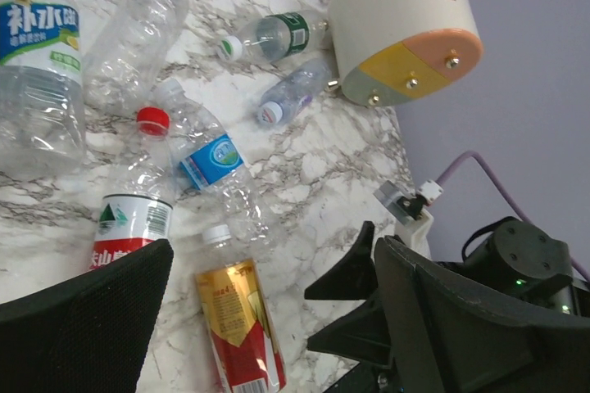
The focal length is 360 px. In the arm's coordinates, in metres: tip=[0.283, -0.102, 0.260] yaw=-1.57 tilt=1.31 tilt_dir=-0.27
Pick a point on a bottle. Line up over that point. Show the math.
Bottle: pixel (34, 120)
Where the gripper would land: (78, 284)
Offset right in the picture ≈ -0.068 m
Offset up in the picture ≈ 0.110 m
Picture right, in the arm's axes = (cos(yaw), sin(yaw)) = (cos(-1.57), sin(-1.57)) = (0.001, -1.000)
Picture up, in the arm's axes = (-sin(yaw), cos(yaw)) = (1.000, 0.001)
Move = offset right · picture right + offset up · picture up = -0.068 · (0.001, -1.000) + 0.110 · (1.000, 0.001) = (0.110, 0.068) m
New position = tip + move = (0.283, -0.102) + (0.110, 0.068) = (0.393, -0.034) m
Length of the move = √(0.110² + 0.068²) = 0.129 m
Lined up before moving (within 0.02 m)? 0.129 ≥ 0.02, so no
